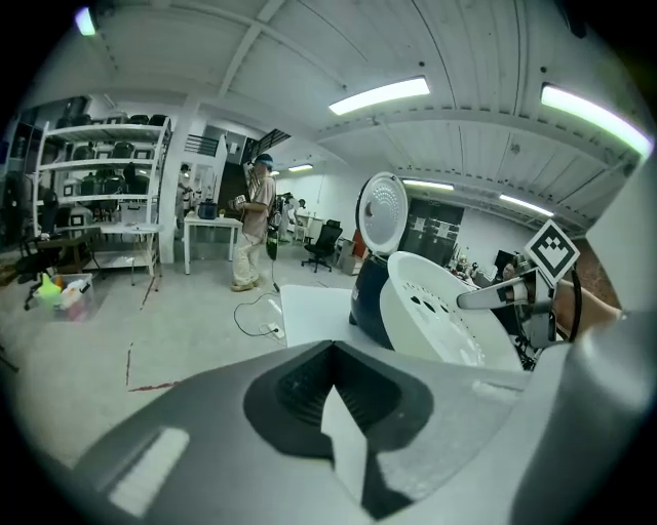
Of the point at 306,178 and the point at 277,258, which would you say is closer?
the point at 277,258

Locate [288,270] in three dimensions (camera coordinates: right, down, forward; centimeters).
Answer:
(-75.1, 10.2, 278.8)

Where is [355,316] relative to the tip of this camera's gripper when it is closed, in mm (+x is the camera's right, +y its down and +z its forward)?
(62, 88, 297)

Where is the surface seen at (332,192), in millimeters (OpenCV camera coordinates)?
(60, -2045, 4126)

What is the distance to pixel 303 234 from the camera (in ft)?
13.565

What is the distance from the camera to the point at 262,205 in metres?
1.483

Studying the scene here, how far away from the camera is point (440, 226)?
14.311 ft

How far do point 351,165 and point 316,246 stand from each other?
2399 mm

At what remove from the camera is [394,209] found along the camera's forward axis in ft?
1.683

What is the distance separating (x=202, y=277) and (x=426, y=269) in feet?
7.991

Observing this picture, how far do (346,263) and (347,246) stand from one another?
390mm

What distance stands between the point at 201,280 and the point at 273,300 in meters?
1.042

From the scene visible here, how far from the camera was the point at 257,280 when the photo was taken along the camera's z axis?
6.448ft

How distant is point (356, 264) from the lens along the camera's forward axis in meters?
3.277

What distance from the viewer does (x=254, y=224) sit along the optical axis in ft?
5.072

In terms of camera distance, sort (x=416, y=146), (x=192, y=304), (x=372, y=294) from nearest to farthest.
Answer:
1. (x=372, y=294)
2. (x=192, y=304)
3. (x=416, y=146)

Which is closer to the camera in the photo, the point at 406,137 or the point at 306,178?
the point at 406,137

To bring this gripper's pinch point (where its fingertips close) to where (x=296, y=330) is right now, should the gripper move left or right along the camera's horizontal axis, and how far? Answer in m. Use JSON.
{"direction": "left", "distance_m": 0.094}

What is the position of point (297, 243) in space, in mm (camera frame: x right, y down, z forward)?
(-913, -591, 4244)

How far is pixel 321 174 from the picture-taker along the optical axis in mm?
4347

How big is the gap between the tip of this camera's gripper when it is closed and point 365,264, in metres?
0.315

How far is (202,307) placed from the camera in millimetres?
1275

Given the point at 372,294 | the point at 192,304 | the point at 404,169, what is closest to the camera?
the point at 372,294

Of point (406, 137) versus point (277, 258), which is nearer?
point (406, 137)

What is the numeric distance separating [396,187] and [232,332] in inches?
58.91

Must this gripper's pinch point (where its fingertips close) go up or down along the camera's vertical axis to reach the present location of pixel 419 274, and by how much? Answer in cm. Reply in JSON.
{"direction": "up", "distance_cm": 3.9}

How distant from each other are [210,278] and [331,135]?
3190 mm
